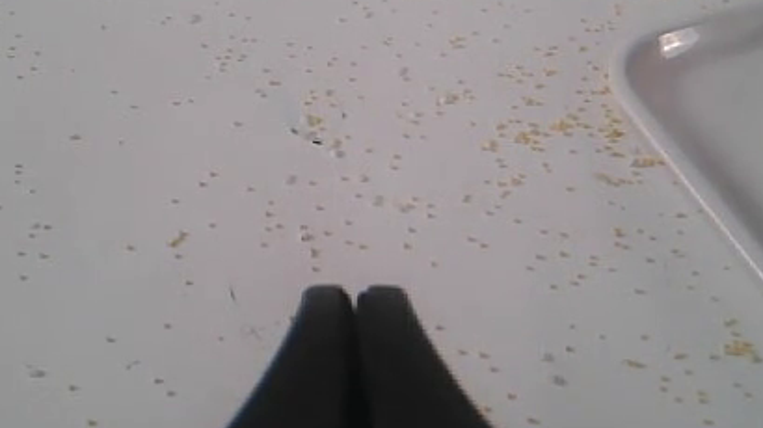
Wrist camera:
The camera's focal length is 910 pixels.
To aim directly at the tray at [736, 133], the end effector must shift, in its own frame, down.
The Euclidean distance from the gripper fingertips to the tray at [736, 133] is 24 cm.
